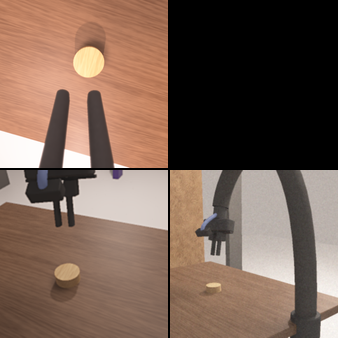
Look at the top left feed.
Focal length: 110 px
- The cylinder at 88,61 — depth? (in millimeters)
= 197
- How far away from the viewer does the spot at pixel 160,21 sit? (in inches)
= 7.5
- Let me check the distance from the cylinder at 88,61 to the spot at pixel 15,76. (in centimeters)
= 17.5
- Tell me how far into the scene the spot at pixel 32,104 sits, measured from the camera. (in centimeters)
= 26.8
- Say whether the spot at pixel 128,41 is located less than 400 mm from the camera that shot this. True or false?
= true
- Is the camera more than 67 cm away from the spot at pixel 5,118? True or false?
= false
